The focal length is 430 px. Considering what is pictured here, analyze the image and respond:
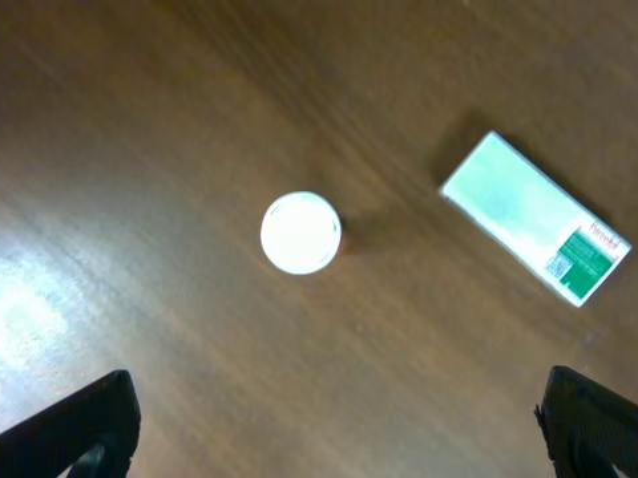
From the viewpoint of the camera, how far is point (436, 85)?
0.32 meters

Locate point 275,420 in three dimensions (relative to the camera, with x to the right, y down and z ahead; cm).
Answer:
(-3.2, 13.6, 32.6)

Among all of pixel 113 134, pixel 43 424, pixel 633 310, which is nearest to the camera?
pixel 43 424

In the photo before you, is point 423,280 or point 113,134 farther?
point 113,134

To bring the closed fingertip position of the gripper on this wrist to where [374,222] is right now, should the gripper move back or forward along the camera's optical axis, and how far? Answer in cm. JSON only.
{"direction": "forward", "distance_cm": 22.4}

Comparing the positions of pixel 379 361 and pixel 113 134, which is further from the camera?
pixel 113 134

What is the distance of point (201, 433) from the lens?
334mm

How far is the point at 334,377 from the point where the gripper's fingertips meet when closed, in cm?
23.6

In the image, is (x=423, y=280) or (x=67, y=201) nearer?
(x=423, y=280)

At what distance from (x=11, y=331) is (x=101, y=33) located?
0.817 feet

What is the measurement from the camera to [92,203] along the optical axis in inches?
13.79

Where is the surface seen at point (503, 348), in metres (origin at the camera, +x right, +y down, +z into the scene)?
(0.134, 0.079, 0.304)

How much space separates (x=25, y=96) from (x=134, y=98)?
0.09 meters

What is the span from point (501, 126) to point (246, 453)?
0.31 m

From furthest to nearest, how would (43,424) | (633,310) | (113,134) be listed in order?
(113,134) > (633,310) > (43,424)

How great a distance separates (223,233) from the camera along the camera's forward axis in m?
0.34

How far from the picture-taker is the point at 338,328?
1.053 ft

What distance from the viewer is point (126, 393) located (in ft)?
0.31

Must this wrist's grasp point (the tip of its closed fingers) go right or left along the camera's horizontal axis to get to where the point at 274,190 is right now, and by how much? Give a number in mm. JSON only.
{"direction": "left", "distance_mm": 38}

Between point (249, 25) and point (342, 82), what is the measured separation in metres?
0.09

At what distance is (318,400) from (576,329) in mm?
194

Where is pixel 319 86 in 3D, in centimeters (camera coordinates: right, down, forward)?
(0.1, -11.5, 32.8)

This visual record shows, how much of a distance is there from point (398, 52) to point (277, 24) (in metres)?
0.10

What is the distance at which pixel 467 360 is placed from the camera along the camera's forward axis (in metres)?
0.31

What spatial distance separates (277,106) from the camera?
13.07 inches

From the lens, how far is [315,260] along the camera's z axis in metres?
0.19

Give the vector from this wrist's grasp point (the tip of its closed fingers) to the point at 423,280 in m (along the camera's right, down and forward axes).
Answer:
(0.072, -0.003, 0.218)
